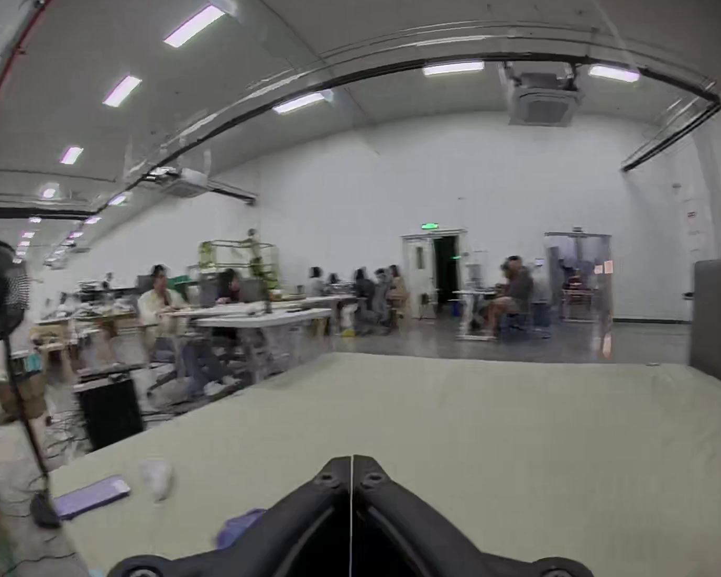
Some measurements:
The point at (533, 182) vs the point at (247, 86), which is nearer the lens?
The point at (247, 86).
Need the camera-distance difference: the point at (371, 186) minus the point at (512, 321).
About 3.10 m.
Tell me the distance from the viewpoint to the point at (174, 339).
About 2.06 m.
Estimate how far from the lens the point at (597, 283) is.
About 5.68 m.
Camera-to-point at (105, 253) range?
About 8.59 m.
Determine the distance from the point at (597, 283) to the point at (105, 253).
About 15.53 m.
